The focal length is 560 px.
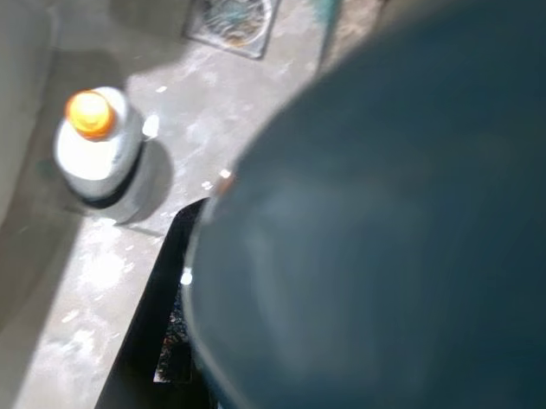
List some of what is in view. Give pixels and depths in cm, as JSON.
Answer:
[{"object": "cleaner", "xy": [97, 151], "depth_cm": 39.0}]

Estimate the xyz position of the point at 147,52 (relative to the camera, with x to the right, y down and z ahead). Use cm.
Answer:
(-15.0, -18.0, 66.2)

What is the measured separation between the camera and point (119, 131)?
395 millimetres

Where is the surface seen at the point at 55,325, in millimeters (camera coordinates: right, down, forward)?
(-246, 136, 600)

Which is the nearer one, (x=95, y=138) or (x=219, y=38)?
(x=95, y=138)

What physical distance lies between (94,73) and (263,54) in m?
0.20

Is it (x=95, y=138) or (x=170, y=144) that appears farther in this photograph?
(x=170, y=144)

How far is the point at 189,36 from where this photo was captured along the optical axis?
26.27 inches

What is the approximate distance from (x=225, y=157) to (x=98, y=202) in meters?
0.19

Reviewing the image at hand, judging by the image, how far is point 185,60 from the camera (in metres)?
0.66

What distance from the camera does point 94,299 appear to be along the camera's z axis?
0.61 m

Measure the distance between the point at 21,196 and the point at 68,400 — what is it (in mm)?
245

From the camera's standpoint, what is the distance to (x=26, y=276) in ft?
2.00

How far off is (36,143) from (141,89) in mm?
141

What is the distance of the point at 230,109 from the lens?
0.65 metres

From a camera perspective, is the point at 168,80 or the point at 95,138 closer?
the point at 95,138

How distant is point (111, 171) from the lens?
41.5 centimetres

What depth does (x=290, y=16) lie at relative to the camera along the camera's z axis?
67.0cm
